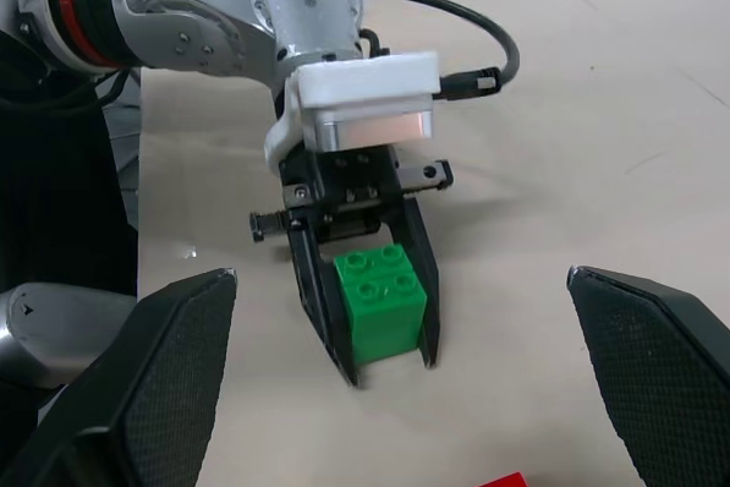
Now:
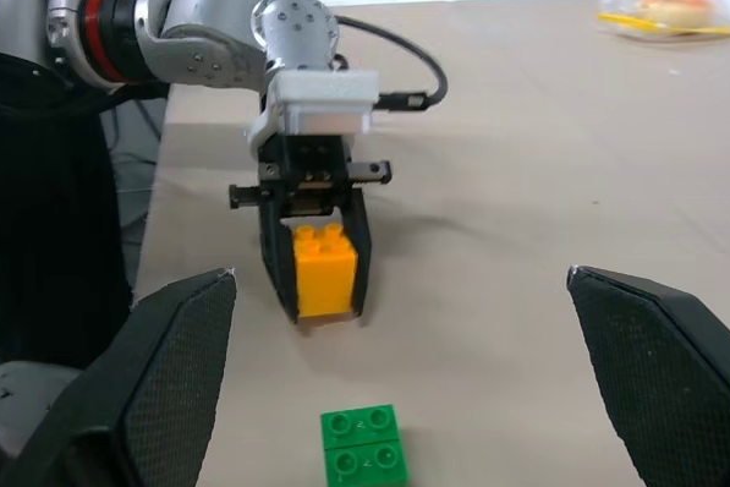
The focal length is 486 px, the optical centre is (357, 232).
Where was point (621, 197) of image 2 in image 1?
[610, 59]
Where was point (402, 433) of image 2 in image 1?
hidden
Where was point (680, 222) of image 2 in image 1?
[669, 76]
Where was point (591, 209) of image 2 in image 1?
[579, 73]
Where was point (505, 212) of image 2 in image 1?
hidden
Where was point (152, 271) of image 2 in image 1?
[148, 170]
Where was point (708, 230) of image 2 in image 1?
[697, 81]
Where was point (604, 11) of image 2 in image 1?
out of view
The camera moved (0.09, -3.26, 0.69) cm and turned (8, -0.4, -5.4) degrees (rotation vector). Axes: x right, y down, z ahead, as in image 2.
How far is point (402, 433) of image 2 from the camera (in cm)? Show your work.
Same point in image 1: hidden, so can't triangulate
Estimated depth ≈ 21.7 cm
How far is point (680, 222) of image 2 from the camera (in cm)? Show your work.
Same point in image 1: (669, 76)
Lens distortion: small
With the camera's turn undone = (669, 76) rotated by (-8, 0.4, 5.4) degrees = (674, 176)
Shift in y = 176 - 222 = -46 px
Pixels from centre = 176 - 232 = -56 px
Depth = (focal length × move down - pixels from centre × move ahead) / shift = (486 × (-3.26) - (-56) × 0.69) / (-46) = (-1584.36 - (-38.64)) / (-46) = -1545.72 / (-46) = 33.6 cm
